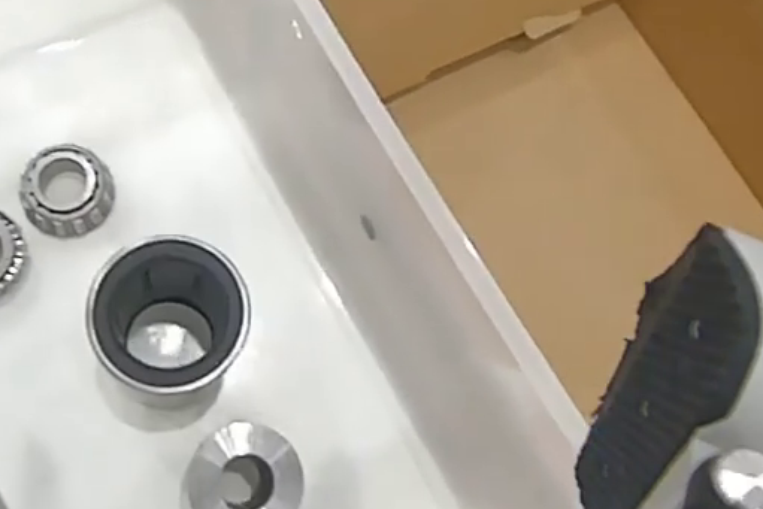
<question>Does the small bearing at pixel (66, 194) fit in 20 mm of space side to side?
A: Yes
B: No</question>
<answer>B</answer>
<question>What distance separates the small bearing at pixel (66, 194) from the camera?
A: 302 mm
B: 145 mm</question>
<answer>A</answer>
